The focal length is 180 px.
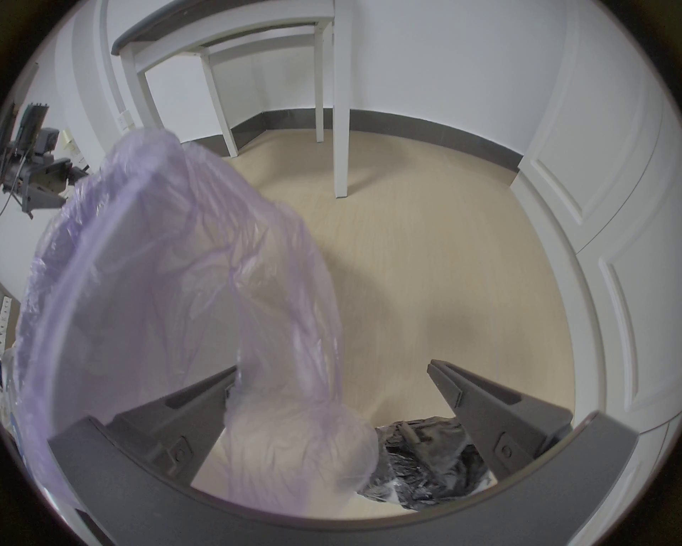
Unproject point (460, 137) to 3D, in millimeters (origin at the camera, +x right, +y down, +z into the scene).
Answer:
(497, -564, 571)

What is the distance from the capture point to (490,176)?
532 millimetres

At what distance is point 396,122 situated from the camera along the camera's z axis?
0.601 m

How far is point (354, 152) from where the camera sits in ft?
1.794

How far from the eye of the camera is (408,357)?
9.16 inches

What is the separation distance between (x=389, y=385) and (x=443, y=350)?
96 mm

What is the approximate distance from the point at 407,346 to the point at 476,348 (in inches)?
4.63

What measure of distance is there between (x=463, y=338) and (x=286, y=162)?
634 mm

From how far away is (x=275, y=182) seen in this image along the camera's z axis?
45.0cm

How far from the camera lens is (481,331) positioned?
24.8 centimetres

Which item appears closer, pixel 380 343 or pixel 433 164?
pixel 380 343

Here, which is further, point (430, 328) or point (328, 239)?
point (328, 239)

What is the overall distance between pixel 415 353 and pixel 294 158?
620 millimetres

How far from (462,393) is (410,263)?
0.891 ft

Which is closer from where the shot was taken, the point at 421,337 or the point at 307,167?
the point at 421,337

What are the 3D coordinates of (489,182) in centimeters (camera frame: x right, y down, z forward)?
(52.6, -32.1, 50.0)

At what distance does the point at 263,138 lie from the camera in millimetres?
644

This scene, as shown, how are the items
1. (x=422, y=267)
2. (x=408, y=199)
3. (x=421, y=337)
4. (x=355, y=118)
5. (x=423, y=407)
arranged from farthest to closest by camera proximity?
(x=355, y=118) > (x=408, y=199) > (x=422, y=267) > (x=421, y=337) > (x=423, y=407)

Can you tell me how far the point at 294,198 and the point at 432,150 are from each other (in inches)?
23.44

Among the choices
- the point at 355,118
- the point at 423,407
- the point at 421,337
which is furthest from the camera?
the point at 355,118

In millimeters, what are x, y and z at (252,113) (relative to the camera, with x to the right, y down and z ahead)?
(-375, -670, 574)

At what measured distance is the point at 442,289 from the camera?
0.288 meters

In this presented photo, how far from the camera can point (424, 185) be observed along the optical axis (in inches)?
17.72
